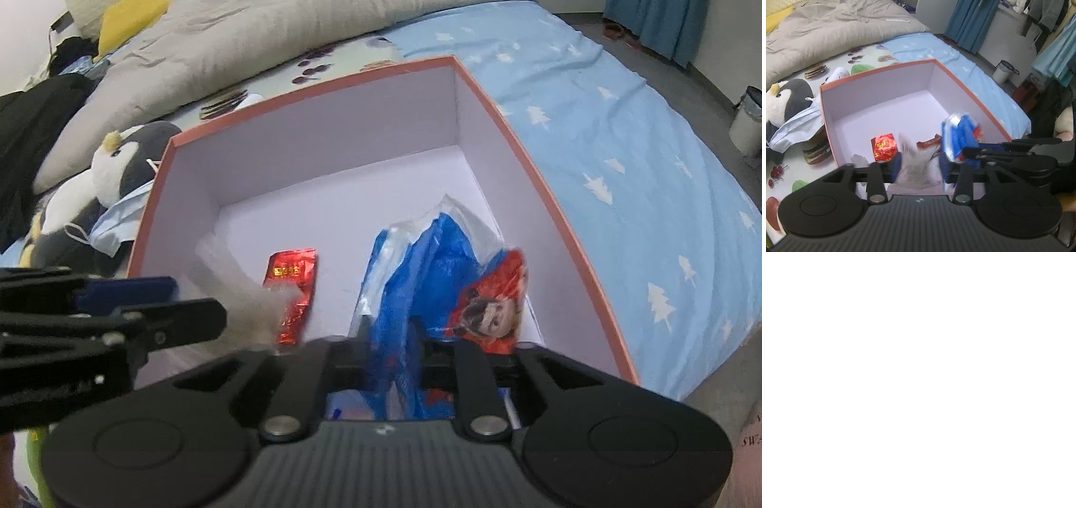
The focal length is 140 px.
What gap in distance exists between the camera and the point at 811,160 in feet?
0.847

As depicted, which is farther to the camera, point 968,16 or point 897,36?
point 968,16

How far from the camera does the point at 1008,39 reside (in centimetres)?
153.0

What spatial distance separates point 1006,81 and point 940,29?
1303 millimetres

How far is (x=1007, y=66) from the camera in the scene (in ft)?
5.230

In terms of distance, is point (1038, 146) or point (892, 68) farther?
point (892, 68)

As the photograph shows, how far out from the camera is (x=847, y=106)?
12.66 inches

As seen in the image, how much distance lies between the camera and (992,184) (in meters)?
0.068

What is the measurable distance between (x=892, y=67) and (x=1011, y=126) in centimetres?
45.9

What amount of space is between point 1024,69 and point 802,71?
7.553ft

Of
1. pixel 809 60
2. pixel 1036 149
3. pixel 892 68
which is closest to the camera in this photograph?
pixel 1036 149

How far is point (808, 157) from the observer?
0.850 feet

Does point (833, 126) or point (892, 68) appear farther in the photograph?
point (892, 68)

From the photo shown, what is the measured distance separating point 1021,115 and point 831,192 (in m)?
0.698

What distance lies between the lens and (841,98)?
0.956ft

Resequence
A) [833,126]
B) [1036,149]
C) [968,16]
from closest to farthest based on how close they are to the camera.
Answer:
1. [1036,149]
2. [833,126]
3. [968,16]

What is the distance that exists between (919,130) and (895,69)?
0.163m

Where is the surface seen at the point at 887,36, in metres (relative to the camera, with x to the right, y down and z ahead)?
(-0.158, -0.399, 0.585)

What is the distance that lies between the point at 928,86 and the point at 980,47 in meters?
2.071

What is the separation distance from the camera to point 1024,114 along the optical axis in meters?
0.567

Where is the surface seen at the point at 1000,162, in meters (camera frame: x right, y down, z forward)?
(0.078, 0.040, 0.123)

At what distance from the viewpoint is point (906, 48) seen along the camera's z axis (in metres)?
0.594

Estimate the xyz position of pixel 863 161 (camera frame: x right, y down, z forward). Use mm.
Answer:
(-118, 81, 278)
